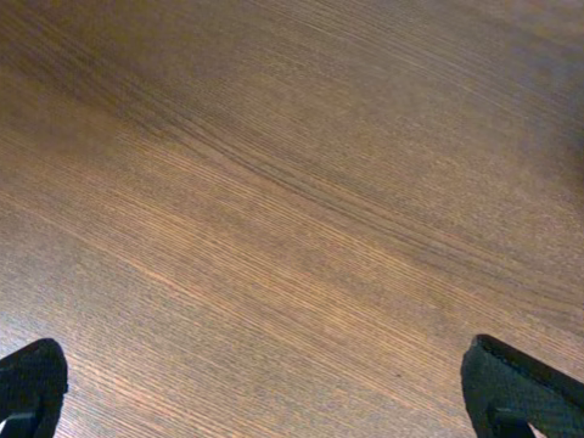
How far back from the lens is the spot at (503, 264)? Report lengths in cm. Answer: 32.0
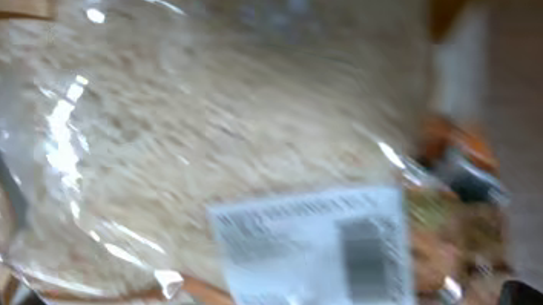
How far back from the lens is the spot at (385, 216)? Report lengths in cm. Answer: 12.7
